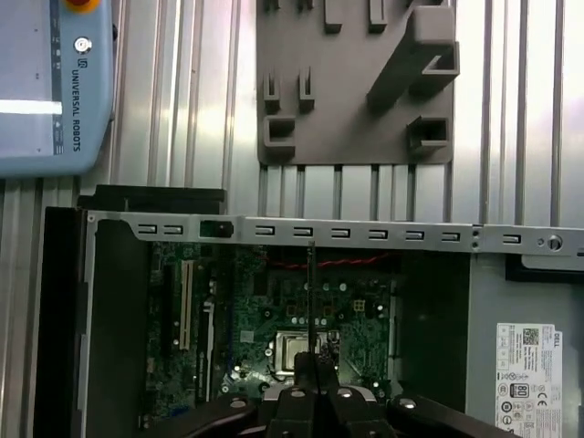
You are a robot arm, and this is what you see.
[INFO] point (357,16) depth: 38.4 centimeters
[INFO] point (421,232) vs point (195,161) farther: point (195,161)
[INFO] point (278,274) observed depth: 36.7 centimeters
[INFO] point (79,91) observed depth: 34.5 centimeters
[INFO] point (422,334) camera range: 30.3 centimeters
